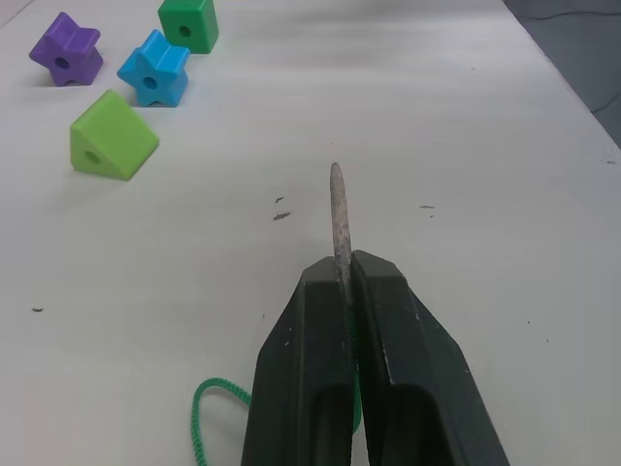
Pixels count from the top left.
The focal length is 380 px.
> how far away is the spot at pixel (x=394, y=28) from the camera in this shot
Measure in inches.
11 in
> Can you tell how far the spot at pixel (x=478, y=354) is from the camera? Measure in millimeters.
123 mm
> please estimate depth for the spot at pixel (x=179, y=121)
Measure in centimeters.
21 cm
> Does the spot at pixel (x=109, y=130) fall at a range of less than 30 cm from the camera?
Yep
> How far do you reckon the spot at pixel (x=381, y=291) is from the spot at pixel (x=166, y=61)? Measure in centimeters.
19 cm
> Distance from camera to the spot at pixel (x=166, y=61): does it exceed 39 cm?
Nope
